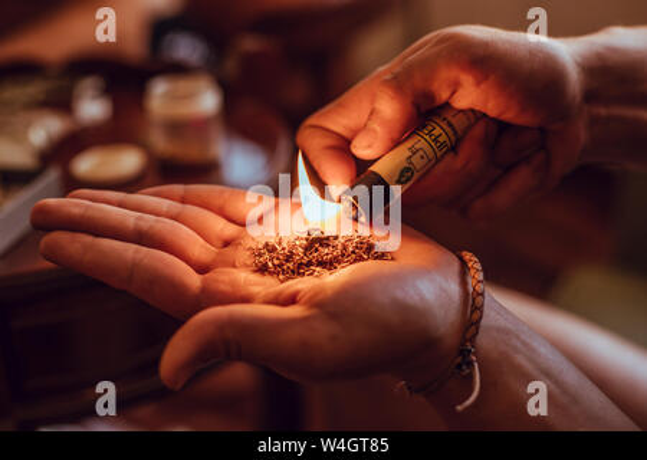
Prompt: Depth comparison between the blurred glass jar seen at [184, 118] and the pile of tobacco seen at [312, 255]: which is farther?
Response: the blurred glass jar

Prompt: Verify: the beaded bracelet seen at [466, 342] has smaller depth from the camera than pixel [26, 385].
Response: yes

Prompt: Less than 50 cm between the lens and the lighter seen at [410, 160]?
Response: yes

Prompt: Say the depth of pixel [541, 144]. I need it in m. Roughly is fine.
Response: roughly 0.42 m

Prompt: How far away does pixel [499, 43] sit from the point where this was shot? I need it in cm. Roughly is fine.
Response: roughly 35 cm

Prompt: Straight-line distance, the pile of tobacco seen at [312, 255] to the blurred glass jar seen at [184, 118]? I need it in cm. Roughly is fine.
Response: roughly 17 cm

